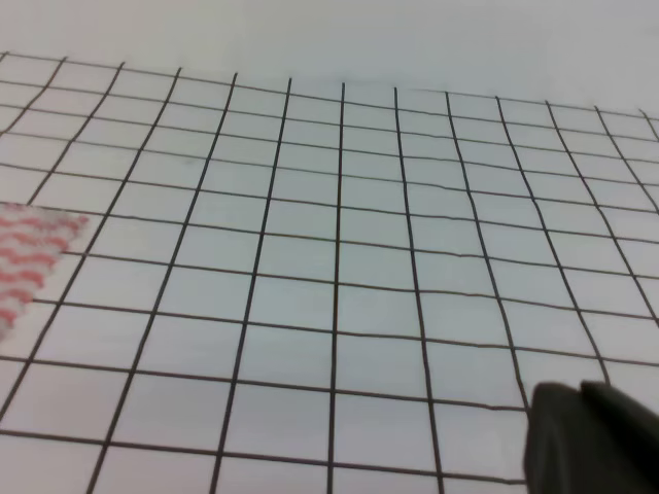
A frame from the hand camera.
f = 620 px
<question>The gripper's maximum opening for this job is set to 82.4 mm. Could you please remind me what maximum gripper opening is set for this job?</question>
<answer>The maximum gripper opening is set to 82.4 mm.</answer>
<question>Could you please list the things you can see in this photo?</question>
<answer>I can see a pale surface with a grid of dark lines, part of a red-and-white patterned cloth-like item, and a dark ridged part that looks like the gripper.</answer>
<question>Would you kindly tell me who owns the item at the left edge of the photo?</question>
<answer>I'm sorry, but I can't tell from the photo who owns that item.</answer>
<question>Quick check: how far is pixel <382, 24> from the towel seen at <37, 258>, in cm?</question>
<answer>36</answer>
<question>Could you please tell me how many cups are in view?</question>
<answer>There are no cups in view.</answer>
